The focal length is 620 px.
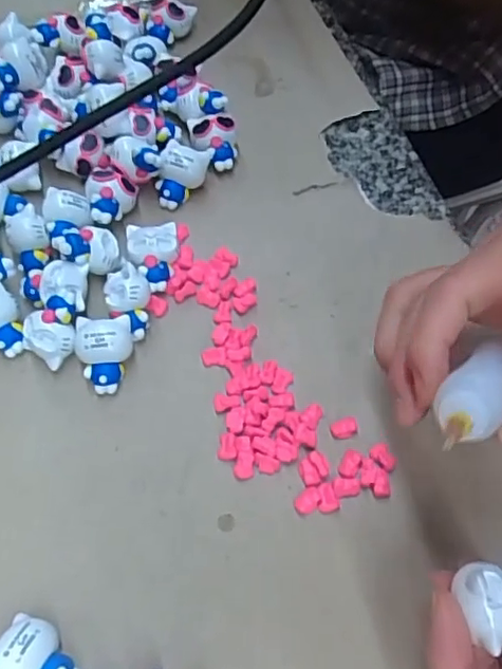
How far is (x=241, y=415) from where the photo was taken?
28.3cm

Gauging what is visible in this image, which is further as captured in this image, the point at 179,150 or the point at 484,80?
the point at 484,80

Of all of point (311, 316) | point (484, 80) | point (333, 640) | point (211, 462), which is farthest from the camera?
point (484, 80)

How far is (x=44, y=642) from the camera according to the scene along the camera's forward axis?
0.780 feet

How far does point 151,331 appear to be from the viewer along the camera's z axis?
30.8 cm

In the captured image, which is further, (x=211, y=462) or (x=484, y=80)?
(x=484, y=80)

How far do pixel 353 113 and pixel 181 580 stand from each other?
0.27 meters

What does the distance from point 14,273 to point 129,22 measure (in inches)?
7.17

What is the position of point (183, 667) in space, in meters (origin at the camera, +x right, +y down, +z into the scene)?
(-0.026, 0.129, 0.244)

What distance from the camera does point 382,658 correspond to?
246 mm

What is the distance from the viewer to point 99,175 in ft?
1.06

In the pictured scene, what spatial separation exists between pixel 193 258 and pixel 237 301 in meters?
0.04

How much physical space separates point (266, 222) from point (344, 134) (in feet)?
0.26

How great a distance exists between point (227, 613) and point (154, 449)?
0.08 meters

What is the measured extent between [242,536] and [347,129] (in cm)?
23.5

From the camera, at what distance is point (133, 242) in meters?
0.31

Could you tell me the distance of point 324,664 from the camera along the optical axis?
24.4cm

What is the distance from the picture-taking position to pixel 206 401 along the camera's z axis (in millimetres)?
292

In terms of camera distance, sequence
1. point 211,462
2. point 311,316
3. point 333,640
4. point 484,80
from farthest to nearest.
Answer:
point 484,80, point 311,316, point 211,462, point 333,640

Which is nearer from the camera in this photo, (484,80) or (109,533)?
(109,533)

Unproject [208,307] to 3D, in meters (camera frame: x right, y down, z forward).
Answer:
(-0.020, -0.014, 0.313)

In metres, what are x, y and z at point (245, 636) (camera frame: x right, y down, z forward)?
(-0.001, 0.120, 0.249)

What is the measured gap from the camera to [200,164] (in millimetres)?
331
